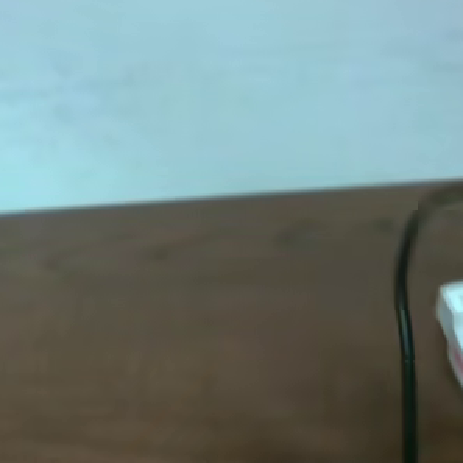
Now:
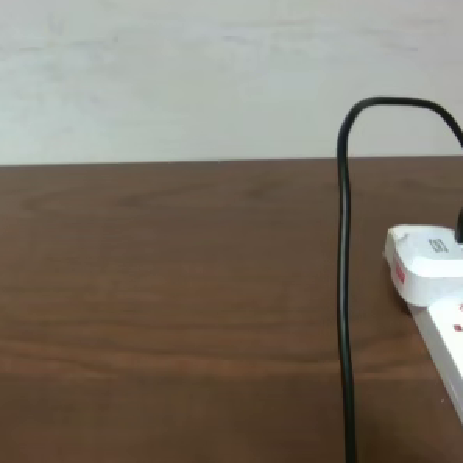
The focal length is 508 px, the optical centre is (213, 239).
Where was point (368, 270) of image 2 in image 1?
[420, 338]
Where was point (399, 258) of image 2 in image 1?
[459, 342]
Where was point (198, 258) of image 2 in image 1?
[231, 325]
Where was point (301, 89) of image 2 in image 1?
[332, 115]
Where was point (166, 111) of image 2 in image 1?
[186, 146]
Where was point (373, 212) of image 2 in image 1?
[420, 258]
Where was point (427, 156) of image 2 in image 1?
out of view
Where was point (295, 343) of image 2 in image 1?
[344, 442]
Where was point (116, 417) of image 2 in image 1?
out of view
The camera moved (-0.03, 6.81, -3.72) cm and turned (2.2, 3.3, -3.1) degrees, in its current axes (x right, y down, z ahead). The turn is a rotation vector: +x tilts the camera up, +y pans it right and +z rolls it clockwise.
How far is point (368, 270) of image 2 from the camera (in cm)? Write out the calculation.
Match in image 1: (420, 338)
Lens distortion: small
Without the rotation = (420, 338) rotated by (-2.2, -3.3, 3.1) degrees = (382, 366)
Disparity in y = 366 - 270 = 96 px
Pixels from centre = 366 - 239 = 127 px
Depth = (focal length * move down - pixels from centre * move ahead) / disparity = (508 * 6.81 - 127 * (-3.72)) / 96 = (3459.48 - (-472.44)) / 96 = 3931.92 / 96 = 41.0 cm
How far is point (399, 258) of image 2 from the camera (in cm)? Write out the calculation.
Match in image 1: (459, 342)
Lens distortion: small
Without the rotation = (459, 342) rotated by (-2.2, -3.3, 3.1) degrees = (420, 372)
Disparity in y = 372 - 258 = 114 px
Pixels from centre = 372 - 239 = 133 px
Depth = (focal length * move down - pixels from centre * move ahead) / disparity = (508 * 6.81 - 133 * (-3.72)) / 114 = (3459.48 - (-494.76)) / 114 = 3954.24 / 114 = 34.7 cm
